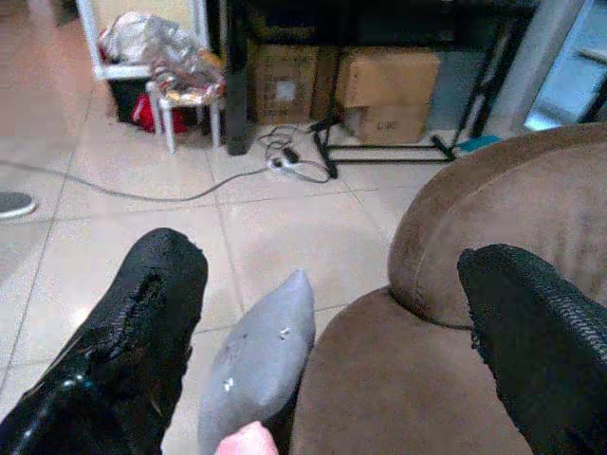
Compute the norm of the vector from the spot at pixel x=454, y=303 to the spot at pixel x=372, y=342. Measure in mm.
144
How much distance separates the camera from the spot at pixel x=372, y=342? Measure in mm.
602
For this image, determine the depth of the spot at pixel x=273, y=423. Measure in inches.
21.9
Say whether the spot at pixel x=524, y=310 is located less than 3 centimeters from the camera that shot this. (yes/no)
no
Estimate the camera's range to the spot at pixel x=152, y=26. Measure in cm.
157.4
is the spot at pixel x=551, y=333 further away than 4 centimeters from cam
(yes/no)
yes
